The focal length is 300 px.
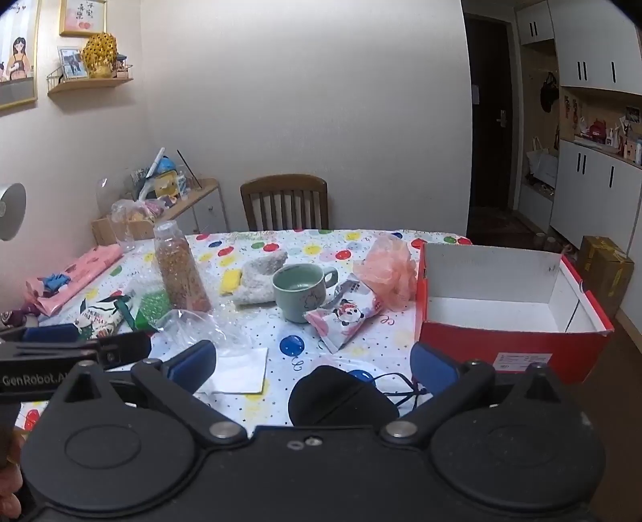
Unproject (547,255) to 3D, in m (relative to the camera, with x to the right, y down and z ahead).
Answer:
(0.394, -0.031, 0.396)

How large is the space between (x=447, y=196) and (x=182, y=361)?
4.772 feet

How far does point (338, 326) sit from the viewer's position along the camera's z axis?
0.431 metres

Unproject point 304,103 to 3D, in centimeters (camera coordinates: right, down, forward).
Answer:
(-4.9, -76.1, 118.2)

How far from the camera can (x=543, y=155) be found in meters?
2.007

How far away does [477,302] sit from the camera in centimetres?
47.2

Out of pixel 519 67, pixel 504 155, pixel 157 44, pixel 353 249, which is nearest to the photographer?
pixel 353 249

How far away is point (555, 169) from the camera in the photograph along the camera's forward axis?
1.845 metres

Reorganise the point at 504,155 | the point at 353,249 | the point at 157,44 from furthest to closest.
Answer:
the point at 504,155, the point at 157,44, the point at 353,249

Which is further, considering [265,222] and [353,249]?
[265,222]

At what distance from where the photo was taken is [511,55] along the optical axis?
1815 millimetres

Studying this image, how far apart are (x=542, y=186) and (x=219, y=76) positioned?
2707mm

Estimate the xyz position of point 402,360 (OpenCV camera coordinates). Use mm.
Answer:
(121, 120, 392)

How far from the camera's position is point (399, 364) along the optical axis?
15.16 inches

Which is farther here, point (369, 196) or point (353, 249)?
point (369, 196)

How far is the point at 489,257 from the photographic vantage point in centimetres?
43.6

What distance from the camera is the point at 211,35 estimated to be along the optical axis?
1.021 meters

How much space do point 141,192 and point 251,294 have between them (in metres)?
0.815

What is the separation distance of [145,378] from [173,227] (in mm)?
429

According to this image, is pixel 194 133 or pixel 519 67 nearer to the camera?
pixel 194 133

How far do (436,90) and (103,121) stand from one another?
147.1 centimetres

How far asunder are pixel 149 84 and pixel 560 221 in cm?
298.3

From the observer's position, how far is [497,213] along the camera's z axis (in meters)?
2.605
